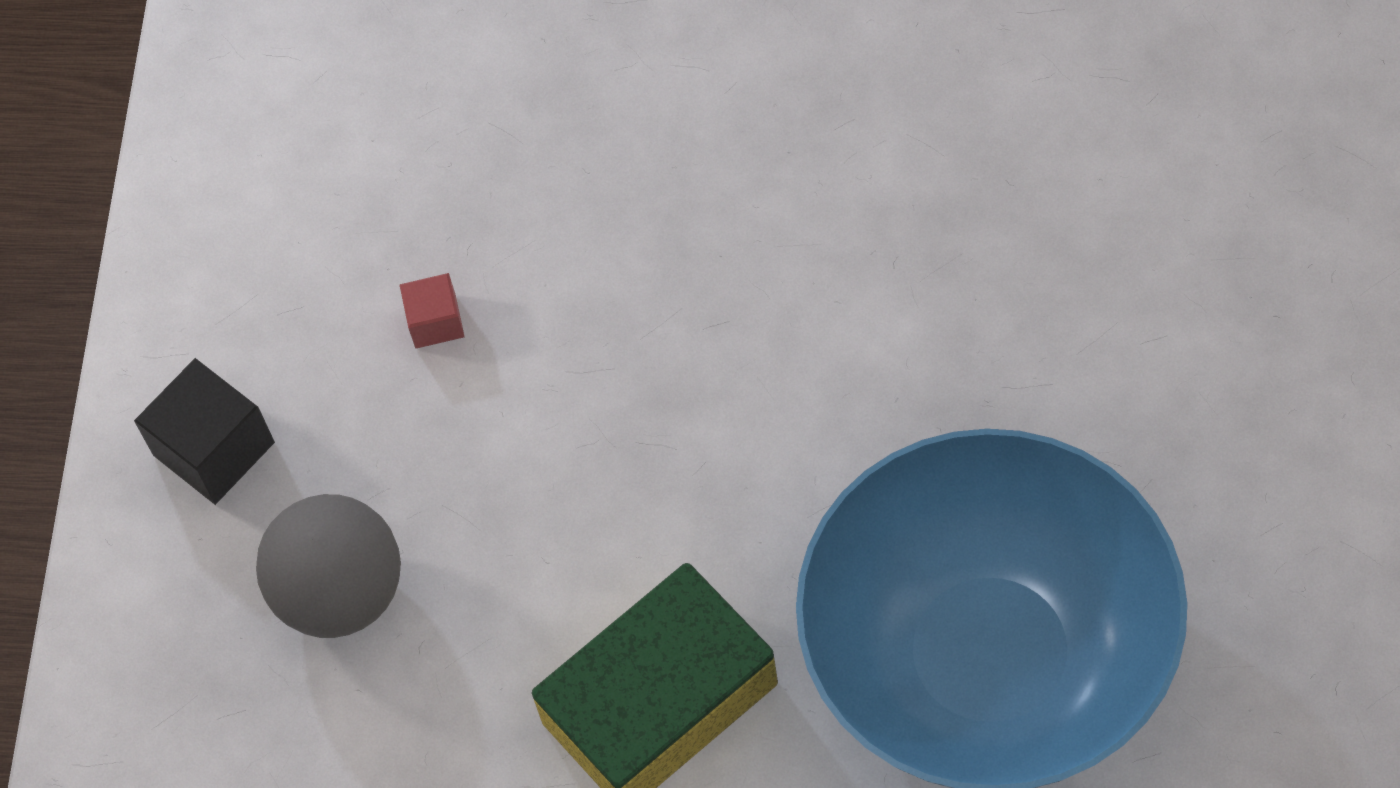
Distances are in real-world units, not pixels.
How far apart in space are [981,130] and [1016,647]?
0.912 feet

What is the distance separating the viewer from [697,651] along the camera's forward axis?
4.725ft

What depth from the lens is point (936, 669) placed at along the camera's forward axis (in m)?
1.467

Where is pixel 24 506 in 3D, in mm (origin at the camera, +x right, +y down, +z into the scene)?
(-505, 84, 2386)

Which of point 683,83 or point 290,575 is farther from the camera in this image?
point 683,83

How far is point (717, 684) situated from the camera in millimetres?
1433

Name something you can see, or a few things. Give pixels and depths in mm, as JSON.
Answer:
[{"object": "ball", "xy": [328, 566], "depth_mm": 1447}, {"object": "sponge", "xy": [656, 684], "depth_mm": 1435}]

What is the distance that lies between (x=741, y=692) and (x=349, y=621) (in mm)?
183

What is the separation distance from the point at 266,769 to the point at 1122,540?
408mm

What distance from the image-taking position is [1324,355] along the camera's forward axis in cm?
152.5

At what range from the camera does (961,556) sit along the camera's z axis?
1.488m

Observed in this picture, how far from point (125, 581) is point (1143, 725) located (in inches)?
19.23

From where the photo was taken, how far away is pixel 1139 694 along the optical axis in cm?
142.3

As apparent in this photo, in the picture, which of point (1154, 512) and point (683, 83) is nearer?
point (1154, 512)

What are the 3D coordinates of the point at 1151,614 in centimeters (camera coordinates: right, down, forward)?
(20.4, 10.0, 144.1)

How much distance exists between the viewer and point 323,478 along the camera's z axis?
60.51 inches

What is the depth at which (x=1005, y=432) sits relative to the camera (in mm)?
1457
